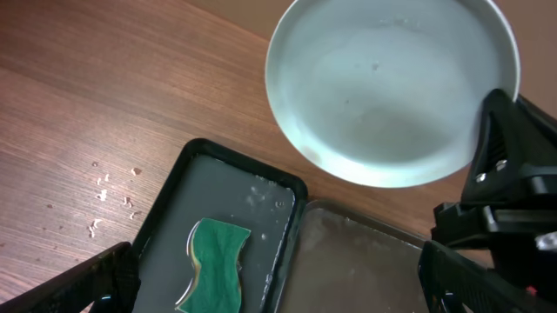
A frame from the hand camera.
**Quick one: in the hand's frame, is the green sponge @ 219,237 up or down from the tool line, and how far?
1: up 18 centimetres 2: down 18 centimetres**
2

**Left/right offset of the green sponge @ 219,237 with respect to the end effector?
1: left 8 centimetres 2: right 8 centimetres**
1

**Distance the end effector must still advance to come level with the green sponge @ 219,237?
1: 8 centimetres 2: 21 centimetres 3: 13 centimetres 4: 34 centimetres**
2

